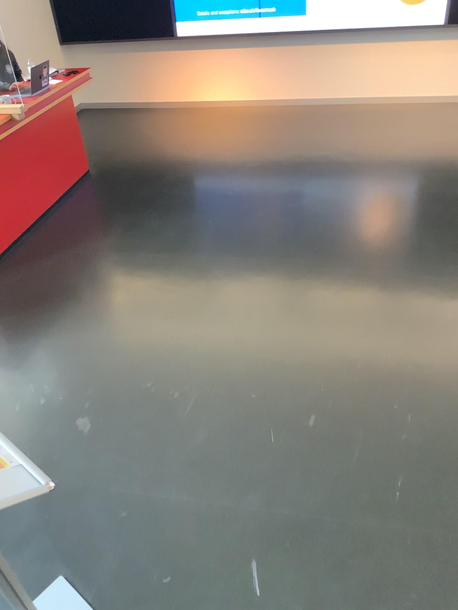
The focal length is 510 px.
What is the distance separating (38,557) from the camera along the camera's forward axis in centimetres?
195

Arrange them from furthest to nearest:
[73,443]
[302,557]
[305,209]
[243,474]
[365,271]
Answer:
[305,209] → [365,271] → [73,443] → [243,474] → [302,557]

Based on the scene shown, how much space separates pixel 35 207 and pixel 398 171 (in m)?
3.30

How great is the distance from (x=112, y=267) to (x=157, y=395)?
138cm

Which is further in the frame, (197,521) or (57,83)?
(57,83)

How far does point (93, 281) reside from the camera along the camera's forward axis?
11.6 ft

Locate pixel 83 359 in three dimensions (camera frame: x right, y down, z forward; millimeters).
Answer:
(-821, 349, 2877)

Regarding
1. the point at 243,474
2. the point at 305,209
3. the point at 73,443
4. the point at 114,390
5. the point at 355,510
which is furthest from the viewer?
the point at 305,209

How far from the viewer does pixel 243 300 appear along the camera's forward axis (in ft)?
10.7

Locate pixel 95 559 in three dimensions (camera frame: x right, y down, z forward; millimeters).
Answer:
(-506, 1000, 1934)

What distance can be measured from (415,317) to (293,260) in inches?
38.1

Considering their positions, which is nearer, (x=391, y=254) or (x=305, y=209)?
(x=391, y=254)

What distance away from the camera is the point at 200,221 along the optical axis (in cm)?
420

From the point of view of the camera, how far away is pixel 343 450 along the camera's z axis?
89.2 inches

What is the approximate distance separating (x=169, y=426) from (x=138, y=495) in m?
0.38

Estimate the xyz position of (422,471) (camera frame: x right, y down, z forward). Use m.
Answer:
(0.83, 0.74, 2.15)

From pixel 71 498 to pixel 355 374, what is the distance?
1.49 m

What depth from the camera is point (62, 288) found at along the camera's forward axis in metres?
3.50

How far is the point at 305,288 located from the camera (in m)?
3.31

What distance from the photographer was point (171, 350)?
2.89 m

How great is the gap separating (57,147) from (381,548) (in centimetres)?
405

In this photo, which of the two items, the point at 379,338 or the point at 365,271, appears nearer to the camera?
the point at 379,338

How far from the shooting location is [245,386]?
8.63 ft
